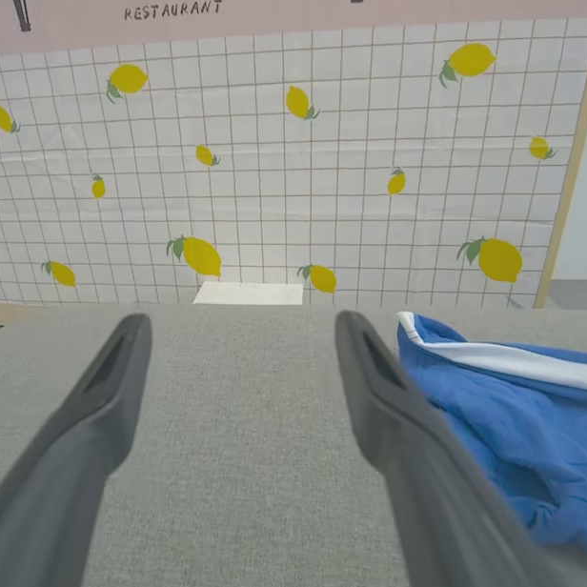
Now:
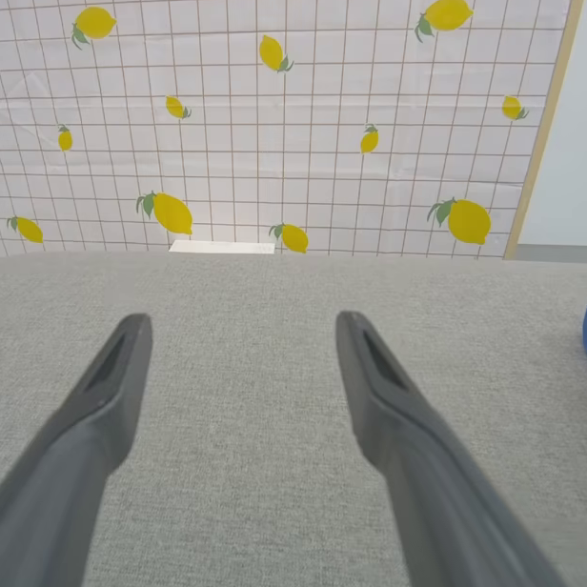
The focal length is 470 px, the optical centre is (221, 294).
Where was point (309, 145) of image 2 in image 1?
[336, 188]
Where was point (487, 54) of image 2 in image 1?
[512, 97]
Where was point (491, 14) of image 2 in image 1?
[514, 59]
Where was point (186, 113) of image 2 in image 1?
[215, 161]
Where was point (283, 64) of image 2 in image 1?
[309, 112]
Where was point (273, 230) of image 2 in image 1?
[302, 270]
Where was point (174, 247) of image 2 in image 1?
[203, 289]
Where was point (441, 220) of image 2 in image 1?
[471, 259]
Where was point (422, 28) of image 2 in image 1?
[446, 74]
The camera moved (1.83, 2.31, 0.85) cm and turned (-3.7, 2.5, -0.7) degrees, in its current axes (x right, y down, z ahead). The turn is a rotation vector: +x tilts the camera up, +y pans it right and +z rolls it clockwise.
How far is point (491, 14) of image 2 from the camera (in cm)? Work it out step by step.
Same point in image 1: (514, 59)
Lens distortion: too large to triangulate
Depth ~ 72.2 cm
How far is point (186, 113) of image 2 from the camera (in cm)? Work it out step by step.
Same point in image 1: (215, 161)
Lens distortion: small
With the camera's turn undone = (215, 161) rotated by (3.7, -2.5, 0.7) degrees = (196, 127)
Disparity in y = 127 - 113 = 14 px
Pixels from centre = 127 - 294 = -167 px
Depth = (focal length * move down - pixels from centre * move ahead) / disparity = (470 * 2.31 - (-167) * 0.85) / 14 = (1085.7 - (-141.95)) / 14 = 1227.65 / 14 = 87.7 cm
